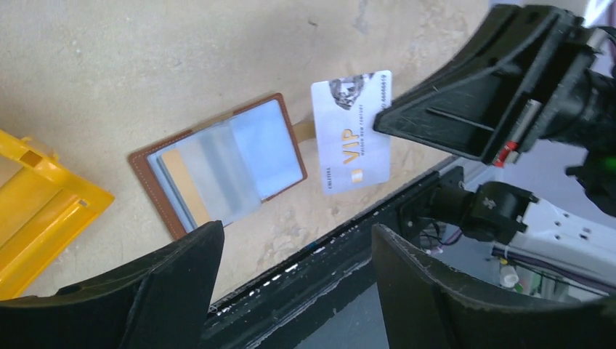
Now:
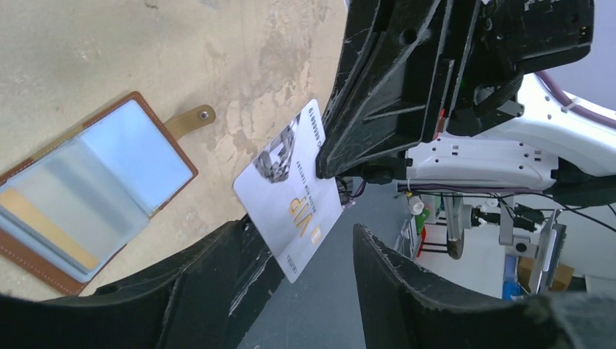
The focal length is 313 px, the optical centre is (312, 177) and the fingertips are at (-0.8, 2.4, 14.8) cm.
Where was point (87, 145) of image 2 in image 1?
[232, 129]
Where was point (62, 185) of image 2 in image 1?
[205, 157]
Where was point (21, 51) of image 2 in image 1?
[211, 46]
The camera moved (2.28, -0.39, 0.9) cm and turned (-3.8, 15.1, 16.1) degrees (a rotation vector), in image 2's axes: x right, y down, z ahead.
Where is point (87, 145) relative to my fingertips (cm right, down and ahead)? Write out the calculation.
Match in image 1: (232, 129)
Lens distortion: small, but there's too little parallax to triangulate reliably
Depth by eye: about 26.1 cm
Right of the camera: about -19.1 cm
Down from the camera: about -2.7 cm
Offset = (right, down, depth) - fingertips = (-19.1, -2.7, 26.1) - (-0.8, 2.4, 14.8) = (-18.3, -5.1, 11.3) cm
Is that point where the fingertips would close? no
